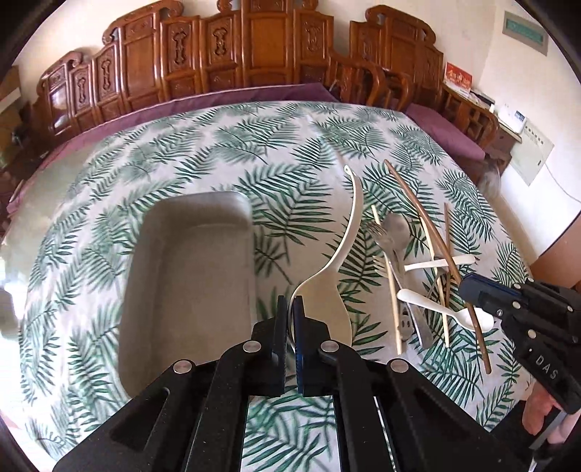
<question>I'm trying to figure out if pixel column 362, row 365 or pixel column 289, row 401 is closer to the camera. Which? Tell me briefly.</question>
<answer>Should be pixel column 362, row 365.</answer>
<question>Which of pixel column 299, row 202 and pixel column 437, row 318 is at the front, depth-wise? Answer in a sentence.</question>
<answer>Pixel column 437, row 318 is closer to the camera.</answer>
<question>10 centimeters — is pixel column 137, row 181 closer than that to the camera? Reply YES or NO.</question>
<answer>NO</answer>
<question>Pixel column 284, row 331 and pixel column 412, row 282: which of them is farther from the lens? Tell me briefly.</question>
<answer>Pixel column 412, row 282, I'd say.</answer>
